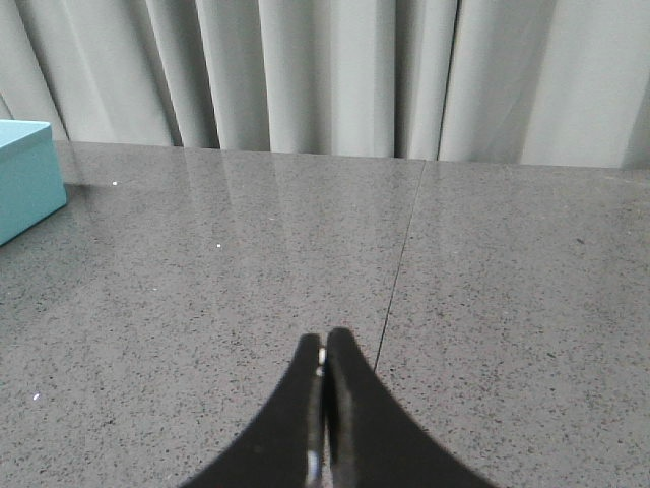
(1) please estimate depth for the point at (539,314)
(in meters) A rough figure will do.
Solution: 0.40
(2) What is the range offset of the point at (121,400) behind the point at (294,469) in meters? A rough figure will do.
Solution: 0.29
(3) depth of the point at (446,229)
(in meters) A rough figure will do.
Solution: 0.53
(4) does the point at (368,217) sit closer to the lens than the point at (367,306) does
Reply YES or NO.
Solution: NO
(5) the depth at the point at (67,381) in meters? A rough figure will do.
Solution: 0.37
